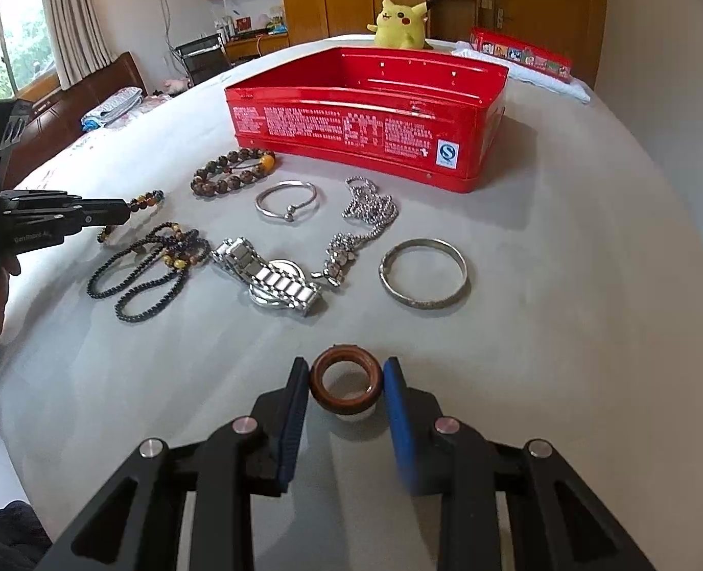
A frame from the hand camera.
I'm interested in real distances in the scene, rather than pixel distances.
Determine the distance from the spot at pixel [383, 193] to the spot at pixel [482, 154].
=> Just about 0.083 m.
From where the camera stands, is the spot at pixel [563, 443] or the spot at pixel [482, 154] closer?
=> The spot at pixel [563, 443] is in front.
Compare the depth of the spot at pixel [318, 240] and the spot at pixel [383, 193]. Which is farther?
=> The more distant is the spot at pixel [383, 193].
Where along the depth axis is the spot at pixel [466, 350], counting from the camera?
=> The camera is 0.139 m from the spot at pixel [466, 350].
